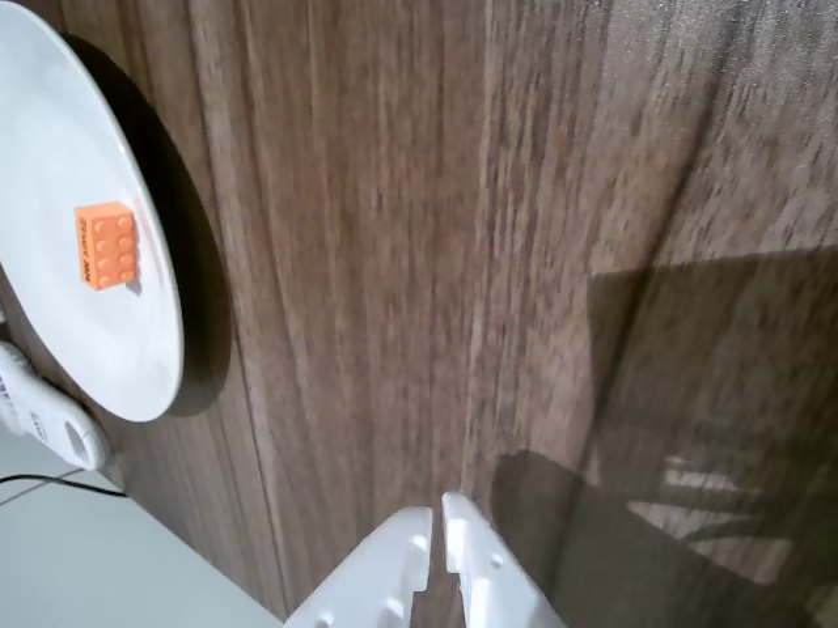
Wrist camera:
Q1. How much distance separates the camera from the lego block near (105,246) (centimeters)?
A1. 19.2

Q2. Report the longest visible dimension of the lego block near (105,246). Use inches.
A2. 1.4

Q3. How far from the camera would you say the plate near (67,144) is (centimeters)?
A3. 21.6

